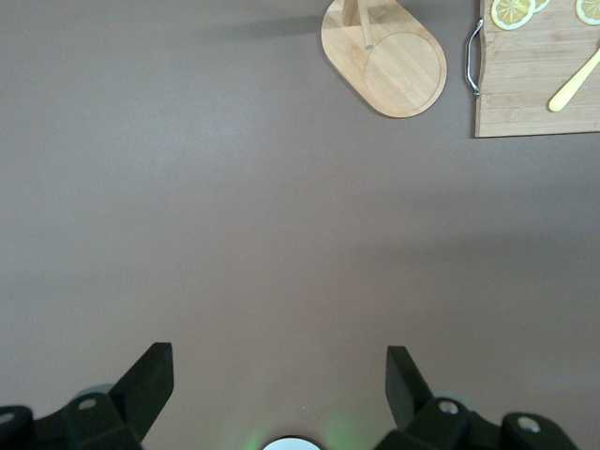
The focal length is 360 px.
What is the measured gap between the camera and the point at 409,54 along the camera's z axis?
560 millimetres

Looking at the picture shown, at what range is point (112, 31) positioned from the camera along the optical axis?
0.575 m

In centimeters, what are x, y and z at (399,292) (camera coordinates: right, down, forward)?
(17.2, 11.3, 64.4)

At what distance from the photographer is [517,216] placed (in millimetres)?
613

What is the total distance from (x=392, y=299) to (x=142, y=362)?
0.563 m

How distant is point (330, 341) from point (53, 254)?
52.4 centimetres

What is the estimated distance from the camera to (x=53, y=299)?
0.665 metres

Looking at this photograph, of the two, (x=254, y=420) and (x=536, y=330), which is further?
(x=254, y=420)

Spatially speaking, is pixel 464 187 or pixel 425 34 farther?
pixel 464 187

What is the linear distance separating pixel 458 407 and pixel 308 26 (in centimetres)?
59.1

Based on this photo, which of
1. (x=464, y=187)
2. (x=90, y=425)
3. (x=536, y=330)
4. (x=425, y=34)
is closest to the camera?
(x=90, y=425)

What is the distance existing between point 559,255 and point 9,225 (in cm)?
96.6

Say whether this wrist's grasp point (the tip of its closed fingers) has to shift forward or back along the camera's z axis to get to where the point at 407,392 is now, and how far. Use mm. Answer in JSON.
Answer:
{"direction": "back", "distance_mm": 46}

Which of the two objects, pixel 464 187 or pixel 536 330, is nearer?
pixel 464 187

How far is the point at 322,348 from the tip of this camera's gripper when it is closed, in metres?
0.530

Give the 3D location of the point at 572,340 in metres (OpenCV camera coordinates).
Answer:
(0.488, 0.202, 0.652)

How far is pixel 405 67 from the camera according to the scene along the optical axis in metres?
0.563

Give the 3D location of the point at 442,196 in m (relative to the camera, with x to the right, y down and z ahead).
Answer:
(0.236, -0.055, 0.610)

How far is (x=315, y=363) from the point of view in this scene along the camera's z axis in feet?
2.212

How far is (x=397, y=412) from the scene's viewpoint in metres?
0.132

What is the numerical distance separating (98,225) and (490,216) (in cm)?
67.9

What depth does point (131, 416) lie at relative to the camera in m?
0.118

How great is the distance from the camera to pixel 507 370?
2.185 feet

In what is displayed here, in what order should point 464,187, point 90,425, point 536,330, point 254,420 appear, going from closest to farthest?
point 90,425 → point 464,187 → point 536,330 → point 254,420

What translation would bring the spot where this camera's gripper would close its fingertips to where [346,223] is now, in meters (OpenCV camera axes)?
(0.085, -0.072, 0.459)

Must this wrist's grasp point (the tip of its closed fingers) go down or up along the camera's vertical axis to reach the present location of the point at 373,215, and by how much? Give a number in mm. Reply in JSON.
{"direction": "up", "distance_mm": 86}

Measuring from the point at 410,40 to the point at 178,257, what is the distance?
521 millimetres
